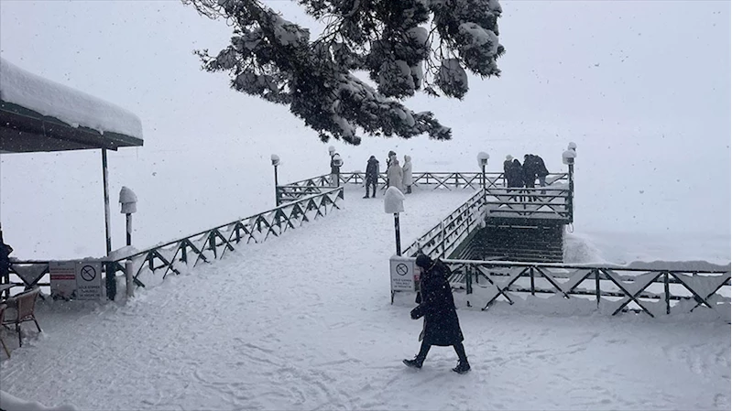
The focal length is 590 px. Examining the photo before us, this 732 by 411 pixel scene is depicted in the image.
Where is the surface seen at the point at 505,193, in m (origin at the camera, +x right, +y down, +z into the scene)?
(5.07, -0.43, 21.56)

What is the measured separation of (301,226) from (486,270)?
915 cm

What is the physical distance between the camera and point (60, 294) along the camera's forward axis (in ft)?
36.0

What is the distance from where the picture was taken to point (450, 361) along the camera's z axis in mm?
7781

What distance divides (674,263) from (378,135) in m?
5.07

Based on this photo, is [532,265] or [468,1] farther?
[532,265]

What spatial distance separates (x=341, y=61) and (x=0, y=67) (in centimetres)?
420

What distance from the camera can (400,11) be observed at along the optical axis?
281 inches

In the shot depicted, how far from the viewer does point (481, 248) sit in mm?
20891

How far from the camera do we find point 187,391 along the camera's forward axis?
7168 millimetres

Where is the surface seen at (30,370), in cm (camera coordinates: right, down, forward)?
(-446, 220, 788)

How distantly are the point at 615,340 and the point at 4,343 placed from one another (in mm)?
8635

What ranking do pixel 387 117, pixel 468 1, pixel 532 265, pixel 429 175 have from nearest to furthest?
pixel 468 1 → pixel 387 117 → pixel 532 265 → pixel 429 175

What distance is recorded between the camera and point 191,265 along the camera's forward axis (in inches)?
522

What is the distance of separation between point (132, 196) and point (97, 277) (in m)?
2.09

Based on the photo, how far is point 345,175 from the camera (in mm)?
29484

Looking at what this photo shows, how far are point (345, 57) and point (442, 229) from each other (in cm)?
698

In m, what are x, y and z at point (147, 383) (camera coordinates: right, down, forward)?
(-2.74, 2.23, 7.42)

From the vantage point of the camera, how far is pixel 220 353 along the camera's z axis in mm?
8359

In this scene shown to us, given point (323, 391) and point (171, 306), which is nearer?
point (323, 391)

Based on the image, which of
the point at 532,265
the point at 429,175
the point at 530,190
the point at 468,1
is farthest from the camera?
the point at 429,175

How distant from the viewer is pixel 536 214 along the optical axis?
20.7m

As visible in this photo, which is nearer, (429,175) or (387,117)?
(387,117)
